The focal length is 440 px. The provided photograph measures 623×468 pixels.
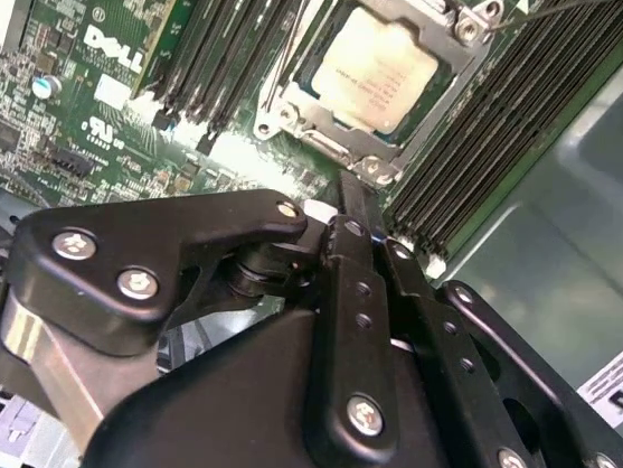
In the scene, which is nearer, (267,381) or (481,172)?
(267,381)

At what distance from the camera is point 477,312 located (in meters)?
0.114

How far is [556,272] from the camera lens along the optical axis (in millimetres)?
173

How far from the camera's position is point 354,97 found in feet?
0.631

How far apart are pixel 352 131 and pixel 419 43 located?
0.047 metres

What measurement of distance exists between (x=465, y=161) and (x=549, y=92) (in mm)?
47

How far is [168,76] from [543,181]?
0.582 ft

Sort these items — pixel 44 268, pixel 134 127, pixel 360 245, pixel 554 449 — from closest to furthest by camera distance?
pixel 44 268 → pixel 554 449 → pixel 360 245 → pixel 134 127

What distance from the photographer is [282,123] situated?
199mm

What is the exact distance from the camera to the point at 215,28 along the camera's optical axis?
0.604ft

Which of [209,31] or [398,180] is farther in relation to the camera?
[398,180]

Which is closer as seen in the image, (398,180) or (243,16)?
(243,16)

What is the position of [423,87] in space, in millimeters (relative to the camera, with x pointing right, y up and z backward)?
(49, 64, -191)

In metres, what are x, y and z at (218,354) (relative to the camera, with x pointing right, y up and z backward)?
(-0.015, -0.019, -0.071)

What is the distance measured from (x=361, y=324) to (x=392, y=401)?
19mm

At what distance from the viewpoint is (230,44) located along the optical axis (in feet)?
0.615

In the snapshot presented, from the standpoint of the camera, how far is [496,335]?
10.8cm

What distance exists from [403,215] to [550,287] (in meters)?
0.077

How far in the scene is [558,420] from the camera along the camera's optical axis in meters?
0.091

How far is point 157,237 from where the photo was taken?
8.1 cm

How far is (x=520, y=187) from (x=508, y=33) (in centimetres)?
7.3

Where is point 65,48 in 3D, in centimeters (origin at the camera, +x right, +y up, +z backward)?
(-10.7, 8.1, -19.0)

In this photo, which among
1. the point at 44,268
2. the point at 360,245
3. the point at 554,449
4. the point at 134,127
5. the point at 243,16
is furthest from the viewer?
the point at 134,127
